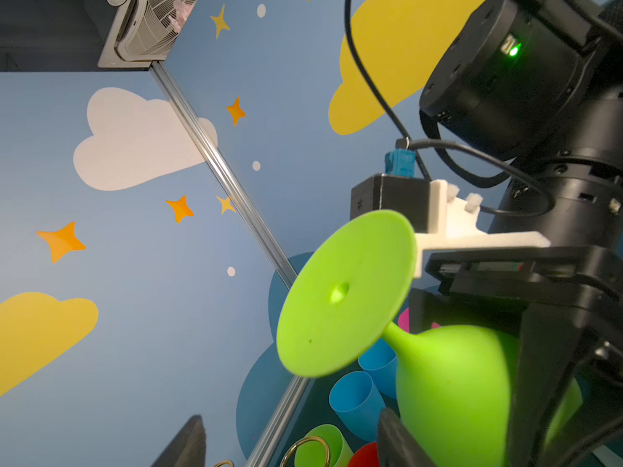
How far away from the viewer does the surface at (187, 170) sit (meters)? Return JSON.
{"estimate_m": 0.733}
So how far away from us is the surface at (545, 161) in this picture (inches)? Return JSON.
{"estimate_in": 6.8}
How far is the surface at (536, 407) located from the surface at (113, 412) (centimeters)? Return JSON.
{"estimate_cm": 57.2}
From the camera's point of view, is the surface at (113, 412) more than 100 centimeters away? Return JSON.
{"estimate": false}
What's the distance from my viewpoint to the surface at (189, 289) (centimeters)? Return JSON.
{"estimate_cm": 61.8}
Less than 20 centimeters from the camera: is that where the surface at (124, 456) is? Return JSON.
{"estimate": false}
